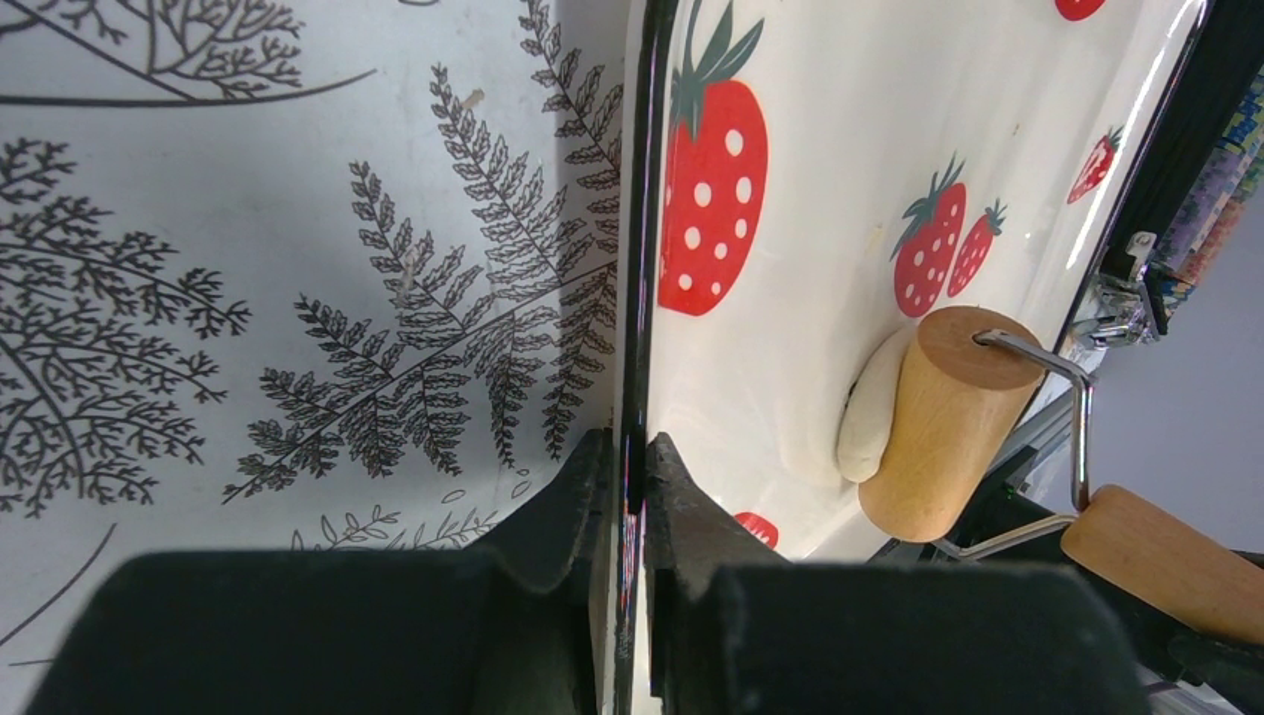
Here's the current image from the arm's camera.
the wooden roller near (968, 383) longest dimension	94 millimeters.
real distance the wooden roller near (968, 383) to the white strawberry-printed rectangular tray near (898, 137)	80 millimeters.
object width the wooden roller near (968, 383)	37 millimeters.
